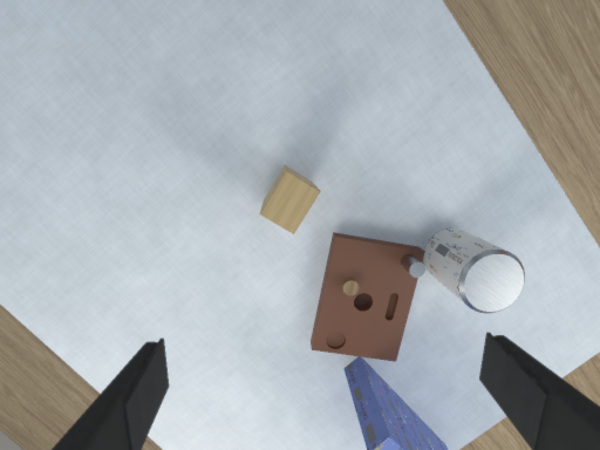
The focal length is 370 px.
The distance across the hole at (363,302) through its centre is 2.6 cm.
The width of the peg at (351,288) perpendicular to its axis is 2.1 cm.
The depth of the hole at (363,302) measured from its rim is 1.8 cm.
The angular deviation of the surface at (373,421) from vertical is 0°.
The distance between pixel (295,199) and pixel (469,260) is 19.7 cm.
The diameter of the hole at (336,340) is 2.7 cm.
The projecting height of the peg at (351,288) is 1.2 cm.
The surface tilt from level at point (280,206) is 0°.
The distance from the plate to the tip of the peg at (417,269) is 3.4 cm.
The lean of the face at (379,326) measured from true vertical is 90°.
